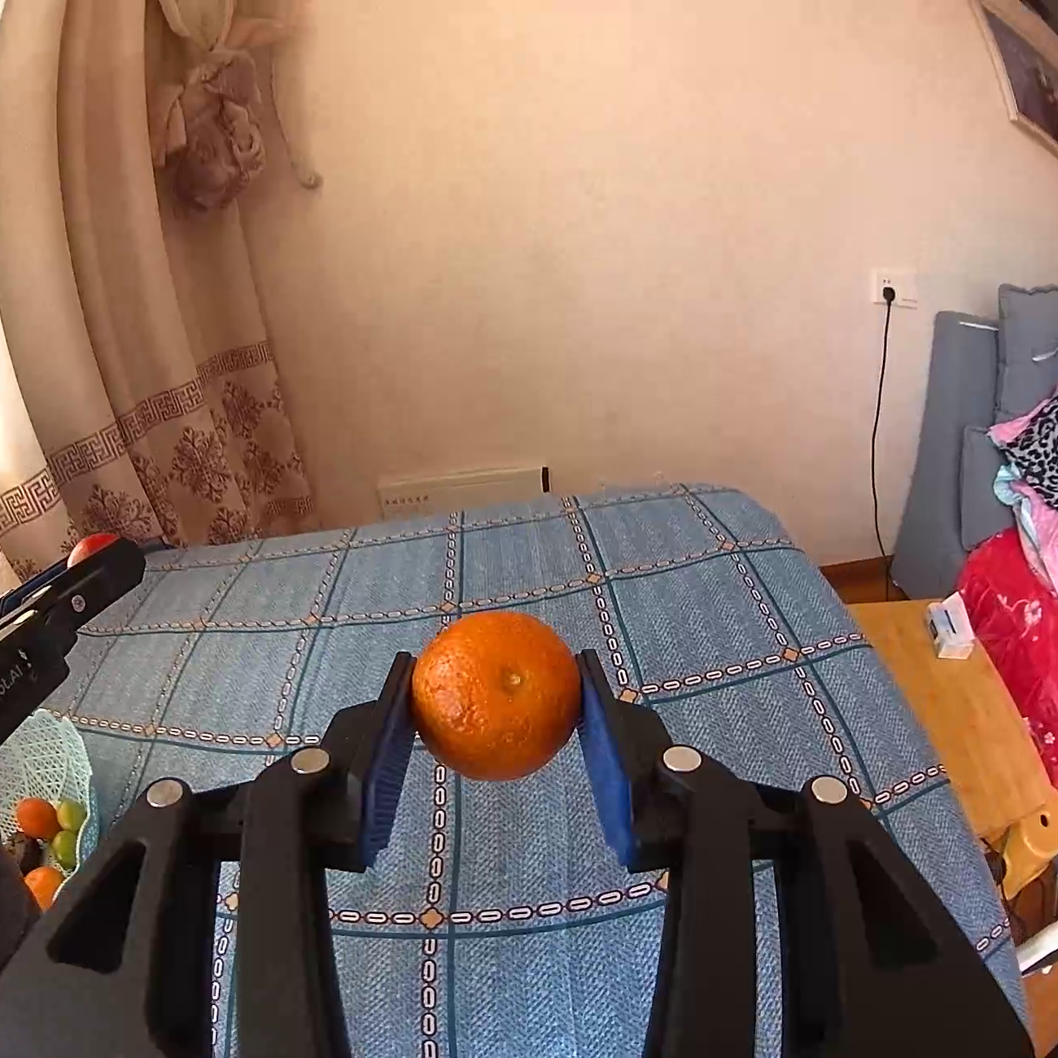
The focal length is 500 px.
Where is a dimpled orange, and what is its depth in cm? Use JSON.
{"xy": [498, 684], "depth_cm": 9.8}
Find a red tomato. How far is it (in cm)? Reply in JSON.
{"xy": [91, 545], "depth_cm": 14.2}
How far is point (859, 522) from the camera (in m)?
1.197
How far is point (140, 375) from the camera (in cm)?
62.6
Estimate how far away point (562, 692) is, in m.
0.101
